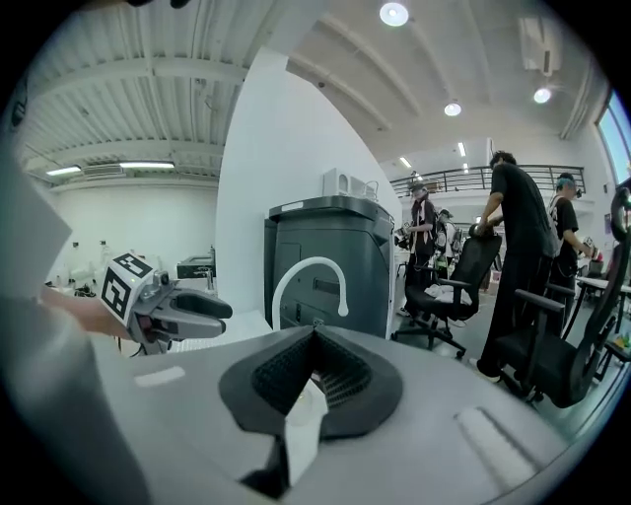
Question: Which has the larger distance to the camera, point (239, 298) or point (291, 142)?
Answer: point (291, 142)

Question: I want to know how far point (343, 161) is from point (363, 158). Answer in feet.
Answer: 2.0 feet

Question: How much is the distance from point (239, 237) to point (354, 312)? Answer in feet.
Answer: 1.9 feet

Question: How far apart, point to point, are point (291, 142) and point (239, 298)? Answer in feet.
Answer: 5.5 feet

